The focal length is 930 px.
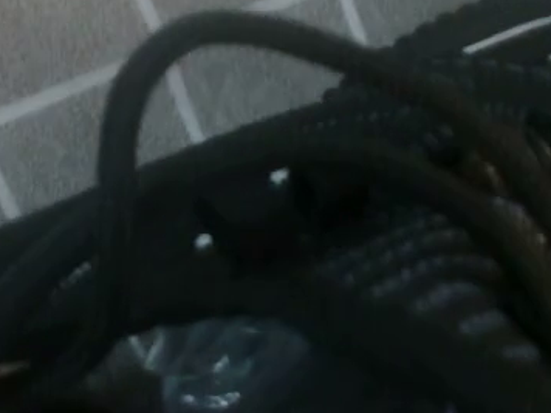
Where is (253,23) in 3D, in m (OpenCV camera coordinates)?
(-0.005, -0.035, 0.186)

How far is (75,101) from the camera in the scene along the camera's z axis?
174 millimetres

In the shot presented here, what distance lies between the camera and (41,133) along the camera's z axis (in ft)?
0.564

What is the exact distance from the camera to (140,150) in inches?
7.10

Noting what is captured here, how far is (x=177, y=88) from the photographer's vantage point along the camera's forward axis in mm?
182

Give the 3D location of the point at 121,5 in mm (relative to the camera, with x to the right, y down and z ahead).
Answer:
(-29, -38, 176)

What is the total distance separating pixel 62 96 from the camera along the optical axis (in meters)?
0.173

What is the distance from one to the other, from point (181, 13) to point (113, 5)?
13 mm

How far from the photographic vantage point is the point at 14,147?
17.0 centimetres

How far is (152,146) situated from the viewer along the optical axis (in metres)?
0.181

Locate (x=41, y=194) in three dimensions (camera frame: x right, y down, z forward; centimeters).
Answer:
(-4.4, -0.3, 17.3)

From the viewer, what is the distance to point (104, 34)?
17.5cm

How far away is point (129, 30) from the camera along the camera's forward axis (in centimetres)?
17.7
